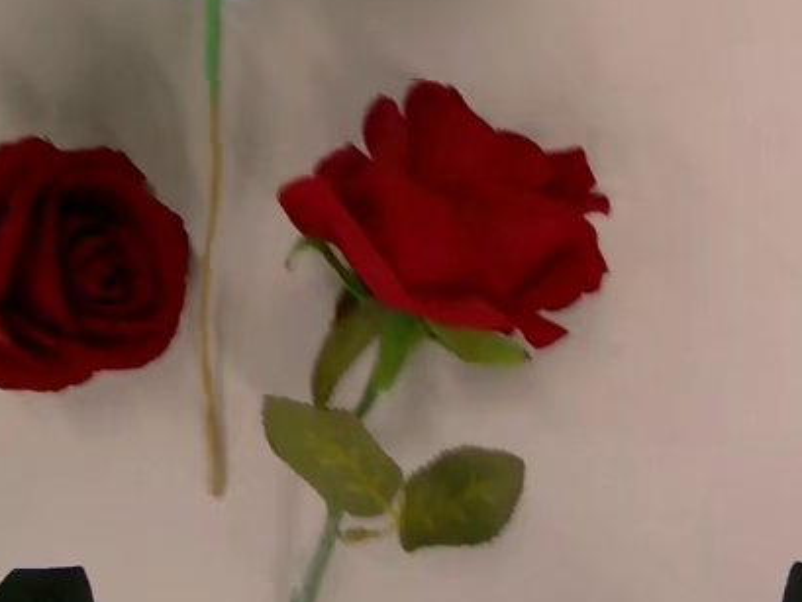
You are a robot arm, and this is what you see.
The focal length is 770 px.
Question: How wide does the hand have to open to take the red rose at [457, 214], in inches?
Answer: 2

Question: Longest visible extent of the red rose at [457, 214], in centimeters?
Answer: 8

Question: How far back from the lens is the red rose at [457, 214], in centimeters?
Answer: 20

